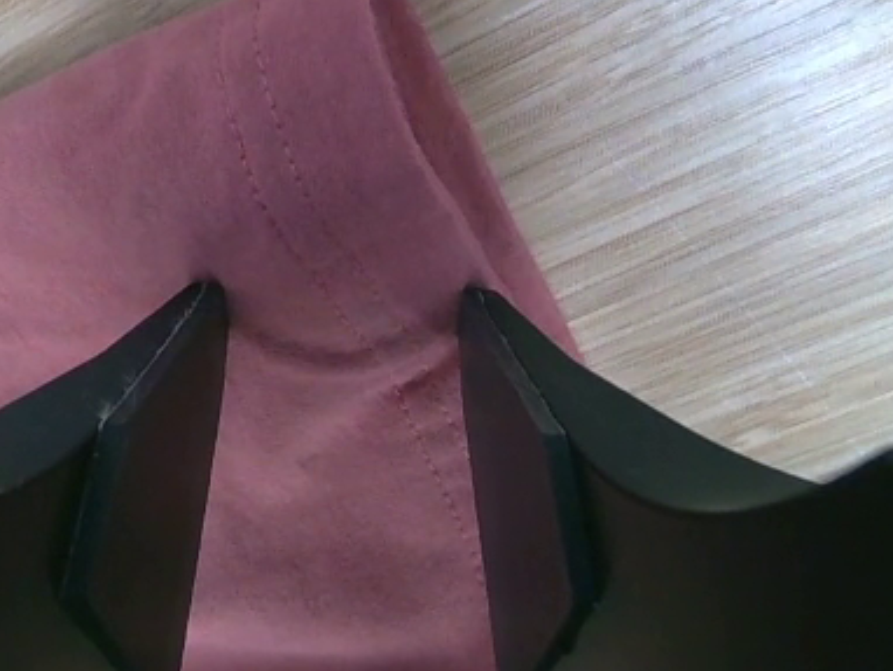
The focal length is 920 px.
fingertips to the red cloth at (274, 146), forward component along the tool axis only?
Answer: Roughly 0.014 m.
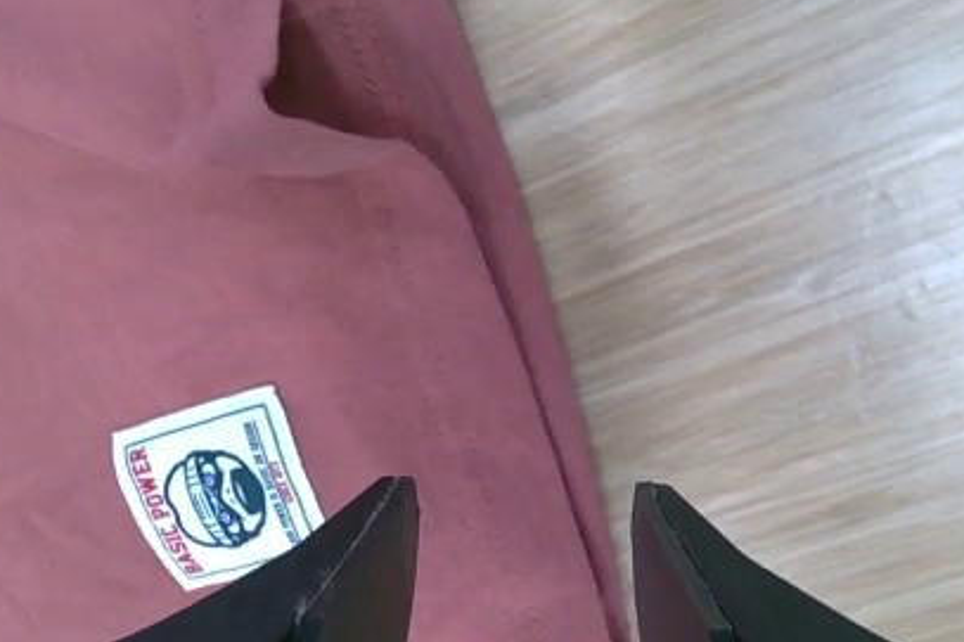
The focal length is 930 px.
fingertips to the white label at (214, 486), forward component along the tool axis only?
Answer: Roughly 0.031 m.
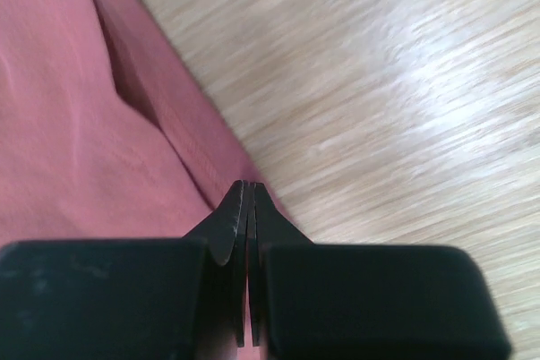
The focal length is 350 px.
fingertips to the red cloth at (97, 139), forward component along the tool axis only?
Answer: Roughly 0.021 m.
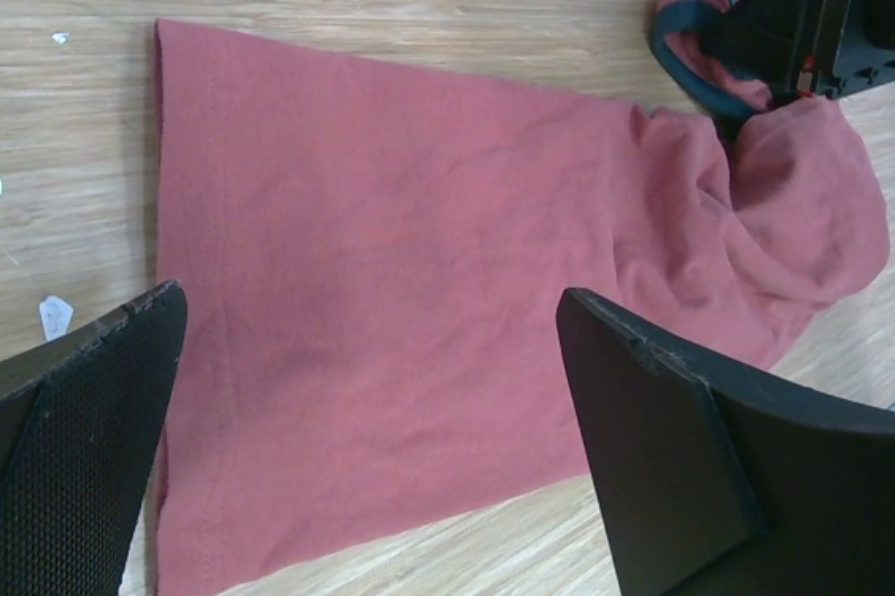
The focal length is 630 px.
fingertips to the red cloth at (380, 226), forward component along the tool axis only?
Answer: Roughly 0.082 m.
